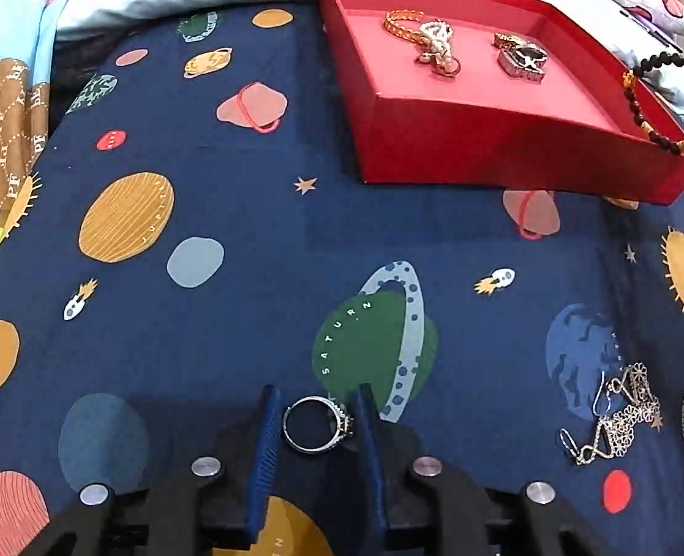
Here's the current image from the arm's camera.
1. Does the camera see pixel (131, 130) from a shorter distance than pixel (582, 491)?
no
2. Does the camera see pixel (588, 394) from a shorter distance than pixel (347, 156)?
yes
3. Does the camera see pixel (270, 276) from a shorter distance than pixel (254, 19)?
yes
4. Camera distance of pixel (621, 354), in mm?
143
5. What is the direct line distance between pixel (270, 276) and pixel (254, 19), in mm?
262
6. Give an estimate of the distance between pixel (588, 394) and pixel (131, 130). Use mm.
277
7. Please estimate how far pixel (582, 491) lies from pixel (347, 156). Use mm.
188
